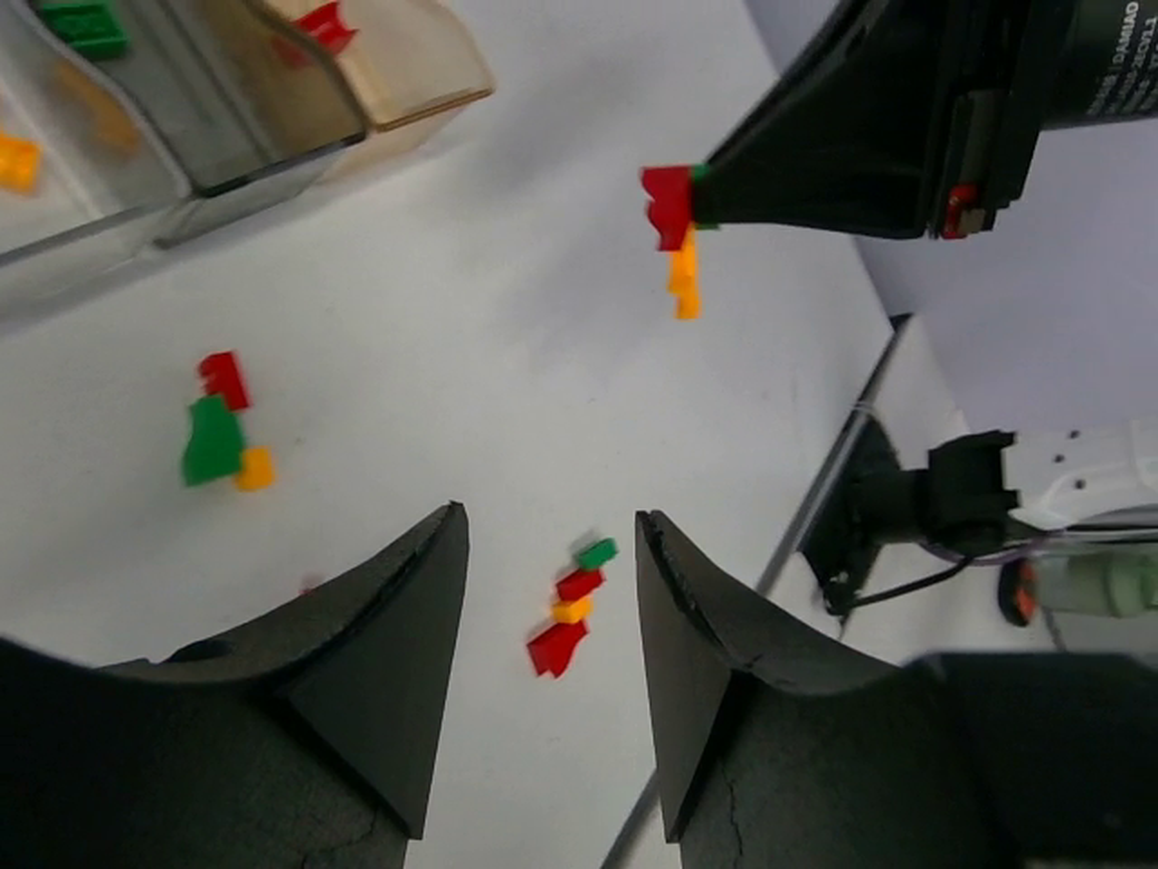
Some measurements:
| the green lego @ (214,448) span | 0.03 metres |
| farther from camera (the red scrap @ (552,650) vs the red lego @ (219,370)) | The red scrap |
